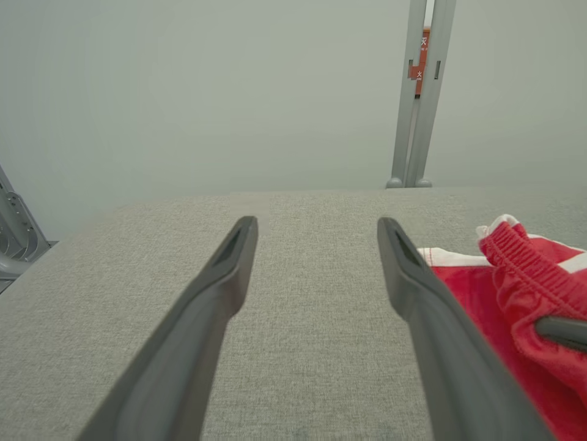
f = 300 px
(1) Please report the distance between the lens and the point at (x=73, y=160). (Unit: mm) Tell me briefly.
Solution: 735 millimeters from the camera.
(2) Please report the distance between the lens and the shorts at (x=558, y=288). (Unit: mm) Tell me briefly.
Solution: 152 millimeters from the camera.
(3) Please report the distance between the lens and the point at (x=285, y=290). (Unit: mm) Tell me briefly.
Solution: 259 millimeters from the camera.
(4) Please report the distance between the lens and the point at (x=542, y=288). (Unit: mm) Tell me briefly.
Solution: 158 millimeters from the camera.
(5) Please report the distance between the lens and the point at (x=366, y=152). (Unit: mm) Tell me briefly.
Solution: 688 millimeters from the camera.
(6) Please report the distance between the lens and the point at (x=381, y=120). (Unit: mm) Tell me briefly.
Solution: 646 millimeters from the camera.
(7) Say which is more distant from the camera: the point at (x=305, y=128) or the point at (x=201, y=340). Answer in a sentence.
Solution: The point at (x=305, y=128) is deeper.
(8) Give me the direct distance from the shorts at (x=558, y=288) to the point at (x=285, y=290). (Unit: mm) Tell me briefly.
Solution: ~185 millimeters
